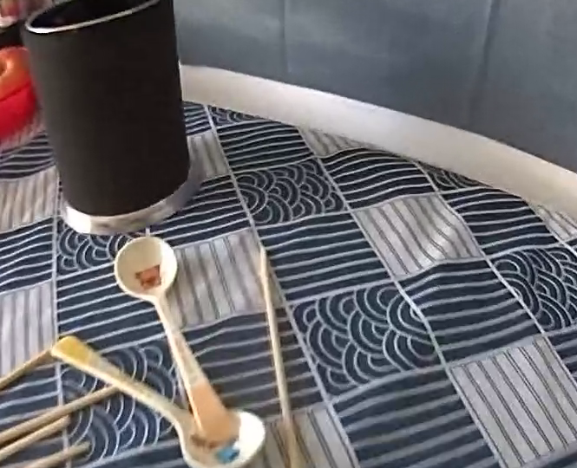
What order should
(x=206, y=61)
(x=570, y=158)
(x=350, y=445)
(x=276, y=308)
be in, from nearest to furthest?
(x=350, y=445)
(x=276, y=308)
(x=570, y=158)
(x=206, y=61)

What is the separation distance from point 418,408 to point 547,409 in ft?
0.257

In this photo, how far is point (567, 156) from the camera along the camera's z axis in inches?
17.02

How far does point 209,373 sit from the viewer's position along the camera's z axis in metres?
0.294

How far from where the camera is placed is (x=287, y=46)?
0.525 m

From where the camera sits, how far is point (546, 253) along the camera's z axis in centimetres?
37.1

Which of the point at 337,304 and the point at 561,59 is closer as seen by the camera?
the point at 337,304

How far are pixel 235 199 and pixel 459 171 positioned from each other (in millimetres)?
193

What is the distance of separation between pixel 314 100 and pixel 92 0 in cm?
25.3

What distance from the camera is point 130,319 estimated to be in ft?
1.075

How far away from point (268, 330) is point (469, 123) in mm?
284

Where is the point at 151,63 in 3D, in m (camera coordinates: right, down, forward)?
(-0.091, -0.115, 0.336)

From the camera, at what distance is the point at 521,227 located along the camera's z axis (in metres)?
0.390

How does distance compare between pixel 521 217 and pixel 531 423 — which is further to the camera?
pixel 521 217

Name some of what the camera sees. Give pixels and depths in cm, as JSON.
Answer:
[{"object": "round counter", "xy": [477, 152], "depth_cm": 46.8}, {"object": "blue patterned cloth", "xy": [441, 372], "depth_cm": 29.2}]

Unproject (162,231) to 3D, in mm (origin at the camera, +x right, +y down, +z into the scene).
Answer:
(-93, -4, 391)

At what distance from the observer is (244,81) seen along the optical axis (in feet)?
1.893

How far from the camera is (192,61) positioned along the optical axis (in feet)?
1.978
